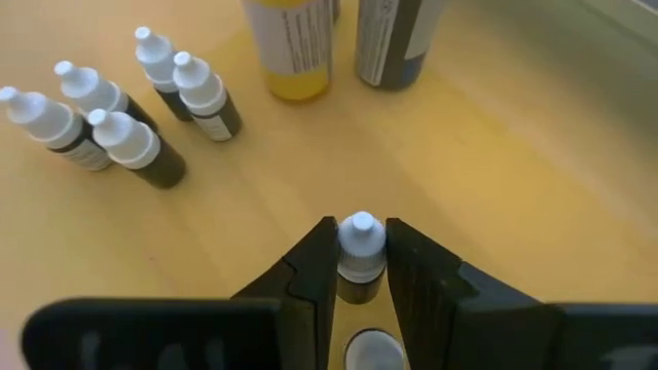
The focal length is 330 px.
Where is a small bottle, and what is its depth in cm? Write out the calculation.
Position in the image: (58, 127)
Edge pixels: (43, 144), (68, 107)
Size in the image = √((68 - 43)² + (144 - 107)²) = 45 px
Actual size ≈ 1.8 cm
Depth = focal length · actual size / size in the image = 330 · 1.8 / 45 = 13.2 cm
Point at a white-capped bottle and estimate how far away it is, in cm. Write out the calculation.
Position in the image: (204, 94)
Edge pixels: (187, 106), (222, 84)
Size in the image = √((222 - 187)² + (106 - 84)²) = 41 px
Actual size ≈ 1.7 cm
Depth = focal length · actual size / size in the image = 330 · 1.7 / 41 = 13.7 cm
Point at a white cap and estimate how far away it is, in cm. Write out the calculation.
Position in the image: (126, 138)
Edge pixels: (96, 109), (150, 163)
Size in the image = √((150 - 96)² + (163 - 109)²) = 76 px
Actual size ≈ 2.7 cm
Depth = focal length · actual size / size in the image = 330 · 2.7 / 76 = 11.7 cm
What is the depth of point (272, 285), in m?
0.063
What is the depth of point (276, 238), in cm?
14.6
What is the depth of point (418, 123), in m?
0.166
